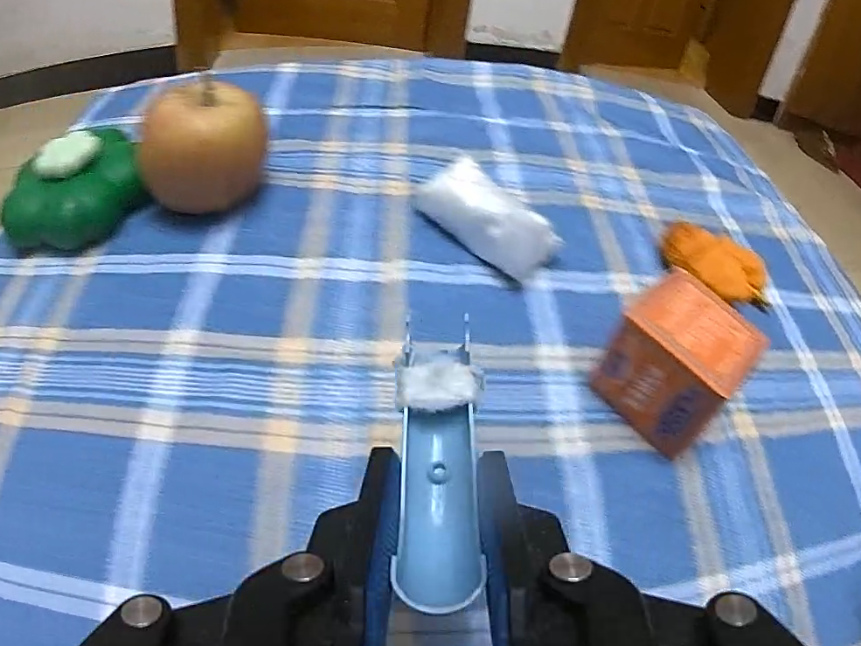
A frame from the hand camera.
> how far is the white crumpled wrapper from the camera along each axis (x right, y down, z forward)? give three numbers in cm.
(1.9, -4.9, 24.0)
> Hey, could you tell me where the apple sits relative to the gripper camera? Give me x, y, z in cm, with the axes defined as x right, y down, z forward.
(-10.9, -8.1, 21.6)
